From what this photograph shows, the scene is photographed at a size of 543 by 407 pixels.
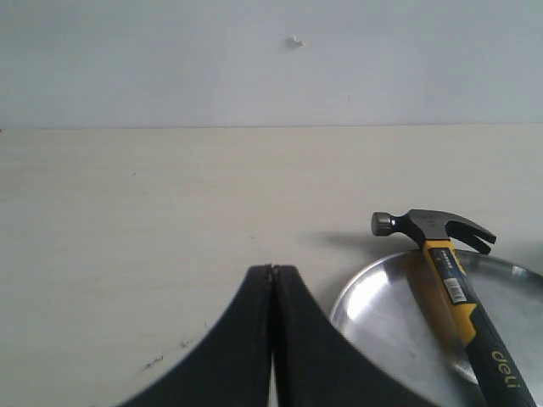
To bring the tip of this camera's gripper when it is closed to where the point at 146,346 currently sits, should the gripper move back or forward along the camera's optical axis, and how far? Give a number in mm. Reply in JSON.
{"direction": "forward", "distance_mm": 202}

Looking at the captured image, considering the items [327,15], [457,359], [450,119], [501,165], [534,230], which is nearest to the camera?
[457,359]

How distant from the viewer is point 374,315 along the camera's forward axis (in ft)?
1.154

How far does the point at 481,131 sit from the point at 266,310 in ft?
2.116

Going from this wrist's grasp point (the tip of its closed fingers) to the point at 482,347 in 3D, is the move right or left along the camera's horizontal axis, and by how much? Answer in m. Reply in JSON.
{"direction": "right", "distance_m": 0.151}

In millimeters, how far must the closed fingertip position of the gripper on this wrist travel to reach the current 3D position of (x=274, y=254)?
289

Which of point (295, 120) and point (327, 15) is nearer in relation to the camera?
point (327, 15)

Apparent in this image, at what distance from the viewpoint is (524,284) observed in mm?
386

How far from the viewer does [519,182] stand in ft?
1.749

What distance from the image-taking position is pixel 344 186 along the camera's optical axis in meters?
0.502

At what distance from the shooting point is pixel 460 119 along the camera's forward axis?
646 mm

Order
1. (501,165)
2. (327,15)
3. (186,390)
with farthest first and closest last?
(501,165) → (327,15) → (186,390)

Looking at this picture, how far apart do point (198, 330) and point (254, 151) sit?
274 mm

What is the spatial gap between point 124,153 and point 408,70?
398mm

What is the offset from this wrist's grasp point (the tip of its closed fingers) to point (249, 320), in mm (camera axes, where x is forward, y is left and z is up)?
(-34, 6, 4)

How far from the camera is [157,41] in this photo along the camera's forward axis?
0.512 m

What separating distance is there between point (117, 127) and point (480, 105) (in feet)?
1.746

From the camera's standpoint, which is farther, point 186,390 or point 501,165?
point 501,165

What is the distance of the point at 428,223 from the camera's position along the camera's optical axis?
401 mm

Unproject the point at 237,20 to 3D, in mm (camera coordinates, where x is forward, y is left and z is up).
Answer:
(510, 40, 200)

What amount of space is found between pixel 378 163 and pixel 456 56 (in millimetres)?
188

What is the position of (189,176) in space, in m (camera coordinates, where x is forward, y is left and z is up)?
(0.501, 0.096, 0.010)

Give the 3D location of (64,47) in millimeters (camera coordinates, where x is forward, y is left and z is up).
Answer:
(504, 245, 164)

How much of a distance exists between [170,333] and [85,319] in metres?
0.070

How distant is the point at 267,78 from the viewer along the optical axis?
0.562 metres

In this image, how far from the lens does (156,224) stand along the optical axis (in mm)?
431

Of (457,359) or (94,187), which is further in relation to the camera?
(94,187)
